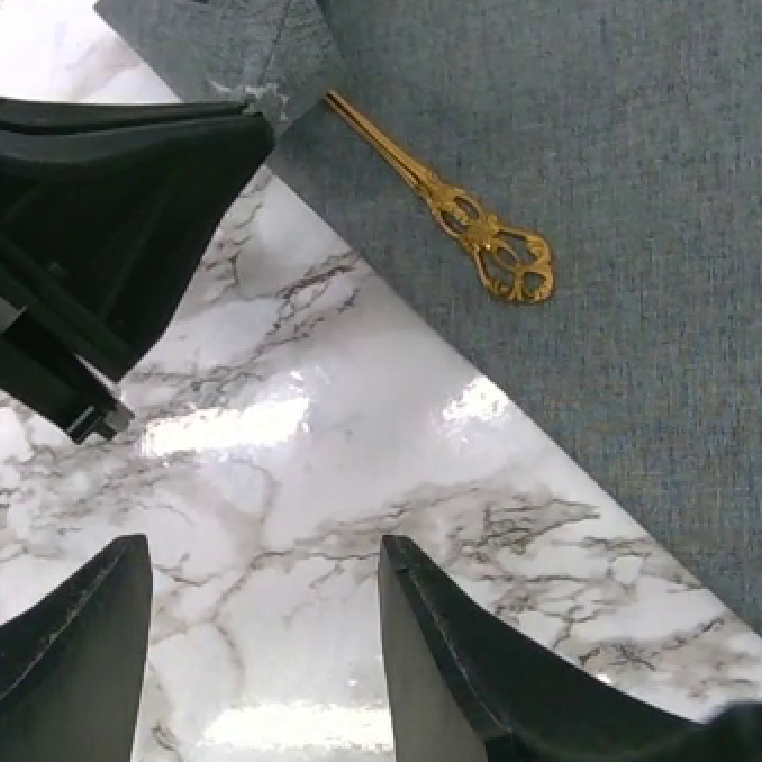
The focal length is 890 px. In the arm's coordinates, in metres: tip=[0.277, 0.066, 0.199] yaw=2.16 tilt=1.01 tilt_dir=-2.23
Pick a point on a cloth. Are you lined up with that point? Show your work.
Cloth: pixel (733, 97)
Where the gripper would land, going straight down: (515, 524)
Gap right in the image ≈ 0.076 m
Gap up in the image ≈ 0.138 m
Image right, in the arm's axes = (cos(yaw), sin(yaw)) = (cos(2.16), sin(2.16)) = (-0.556, 0.831)
Image up, in the arm's axes = (-sin(yaw), cos(yaw)) = (-0.831, -0.556)
Move = gap right × image right + gap up × image up = 0.076 × (-0.556, 0.831) + 0.138 × (-0.831, -0.556) = (-0.157, -0.014) m
Target = tip + move = (0.277, 0.066) + (-0.157, -0.014) = (0.120, 0.052) m
Length of the move = √((-0.157)² + (-0.014)²) = 0.158 m
Lined up (within 0.02 m)? 0.158 ≥ 0.02, so no
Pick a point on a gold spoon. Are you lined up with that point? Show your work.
Gold spoon: pixel (509, 255)
Where the gripper would land, going straight down: (515, 524)
Gap right in the image ≈ 0.001 m
Gap up in the image ≈ 0.095 m
Image right, in the arm's axes = (cos(yaw), sin(yaw)) = (cos(2.16), sin(2.16)) = (-0.556, 0.831)
Image up, in the arm's axes = (-sin(yaw), cos(yaw)) = (-0.831, -0.556)
Move = gap right × image right + gap up × image up = 0.001 × (-0.556, 0.831) + 0.095 × (-0.831, -0.556) = (-0.080, -0.052) m
Target = tip + move = (0.277, 0.066) + (-0.080, -0.052) = (0.197, 0.014) m
Length of the move = √((-0.080)² + (-0.052)²) = 0.095 m
Lined up (within 0.02 m)? 0.095 ≥ 0.02, so no
